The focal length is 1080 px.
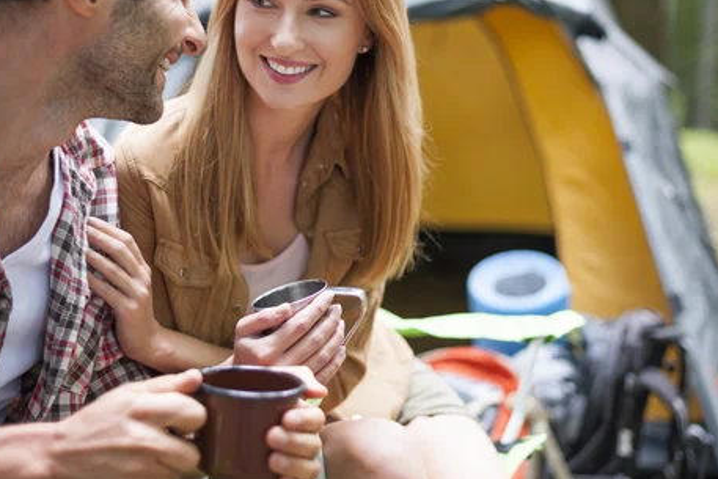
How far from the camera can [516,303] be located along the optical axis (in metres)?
3.69

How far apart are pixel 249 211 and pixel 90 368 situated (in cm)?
47

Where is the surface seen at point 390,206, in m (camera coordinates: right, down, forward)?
(0.06, -0.07, 2.16)

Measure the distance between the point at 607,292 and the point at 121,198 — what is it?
252cm

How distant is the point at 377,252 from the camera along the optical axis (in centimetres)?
215

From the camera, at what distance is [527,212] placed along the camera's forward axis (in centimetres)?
591

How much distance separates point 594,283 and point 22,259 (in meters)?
2.84

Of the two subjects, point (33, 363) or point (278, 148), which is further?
point (278, 148)

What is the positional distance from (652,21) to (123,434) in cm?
693

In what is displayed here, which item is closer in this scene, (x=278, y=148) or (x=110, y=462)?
(x=110, y=462)

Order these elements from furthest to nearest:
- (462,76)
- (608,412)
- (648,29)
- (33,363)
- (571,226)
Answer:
(648,29) → (462,76) → (571,226) → (608,412) → (33,363)

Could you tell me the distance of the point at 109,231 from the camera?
1.74 meters

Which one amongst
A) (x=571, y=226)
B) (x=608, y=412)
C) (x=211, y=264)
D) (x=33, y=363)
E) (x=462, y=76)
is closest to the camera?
(x=33, y=363)

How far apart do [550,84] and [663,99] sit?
0.67 m

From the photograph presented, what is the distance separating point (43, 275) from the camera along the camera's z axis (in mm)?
1637

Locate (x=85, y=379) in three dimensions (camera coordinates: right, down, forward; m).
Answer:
(-0.44, 0.22, 1.73)

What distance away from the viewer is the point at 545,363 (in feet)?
11.1

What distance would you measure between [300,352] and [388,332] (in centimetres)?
74

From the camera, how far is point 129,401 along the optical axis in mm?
1301

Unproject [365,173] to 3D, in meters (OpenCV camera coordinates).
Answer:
(0.01, -0.13, 2.19)

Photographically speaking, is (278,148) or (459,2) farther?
(459,2)

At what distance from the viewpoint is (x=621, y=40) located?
4658 millimetres

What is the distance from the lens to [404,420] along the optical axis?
7.11 ft
